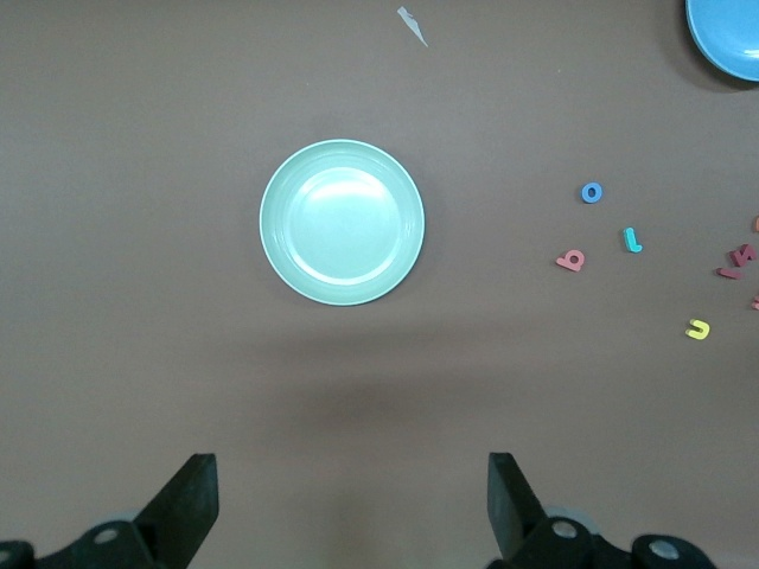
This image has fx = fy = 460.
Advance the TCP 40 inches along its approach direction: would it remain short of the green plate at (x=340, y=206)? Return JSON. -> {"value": false}
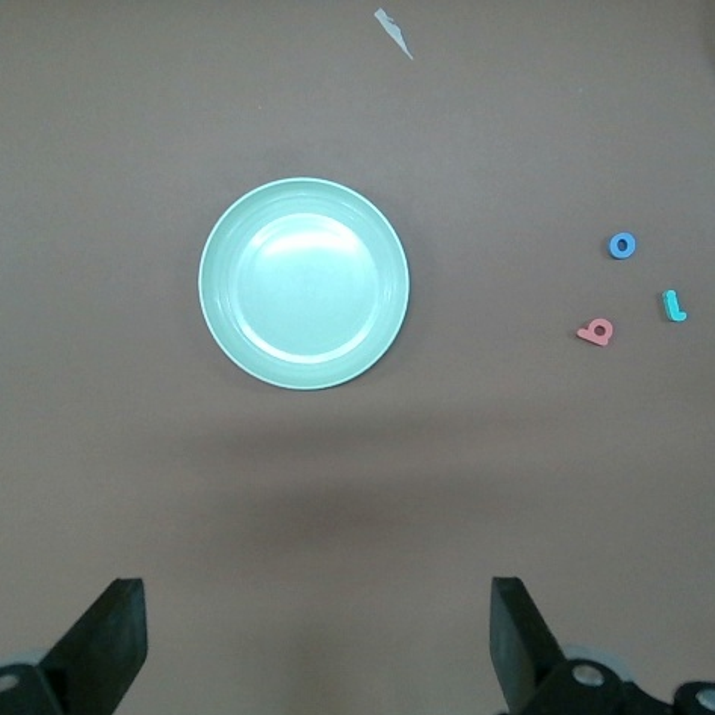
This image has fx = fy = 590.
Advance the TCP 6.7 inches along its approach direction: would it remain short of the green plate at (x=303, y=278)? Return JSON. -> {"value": true}
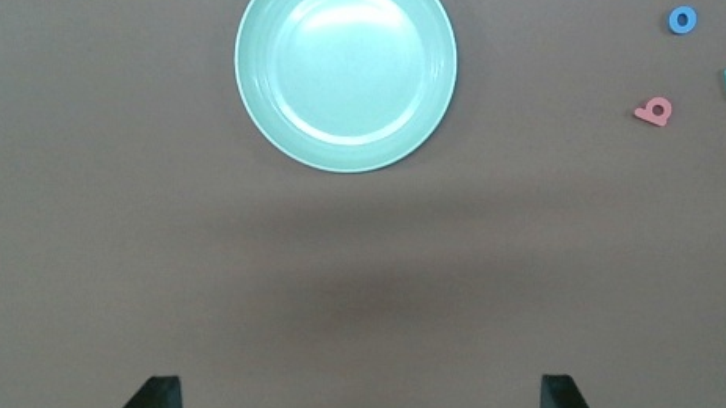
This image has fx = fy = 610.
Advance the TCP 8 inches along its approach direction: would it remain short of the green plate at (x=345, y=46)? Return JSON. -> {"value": true}
